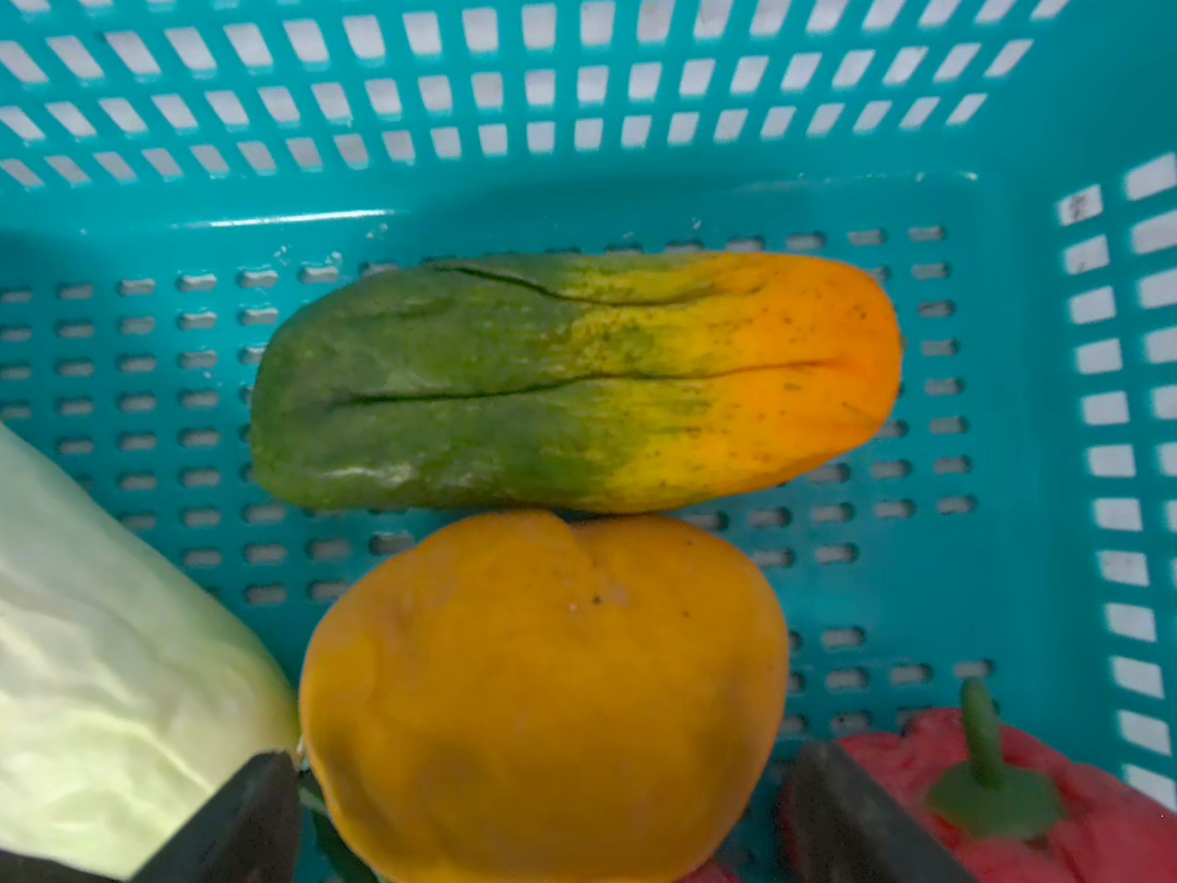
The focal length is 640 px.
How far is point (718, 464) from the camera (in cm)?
11.3
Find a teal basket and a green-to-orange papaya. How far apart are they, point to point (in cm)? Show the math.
Teal basket: at (42, 117), depth: about 12.7 cm
Green-to-orange papaya: at (616, 382), depth: about 11.3 cm
Gap in the image plane: about 12.3 cm
Depth gap = 12.7 - 11.3 = 1.4 cm
Straight-line distance = sqrt(gap in the image plane^2 + depth gap^2) = sqrt(12.3^2 + 1.4^2) = 12.4 cm
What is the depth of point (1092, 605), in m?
0.142
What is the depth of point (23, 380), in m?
0.156
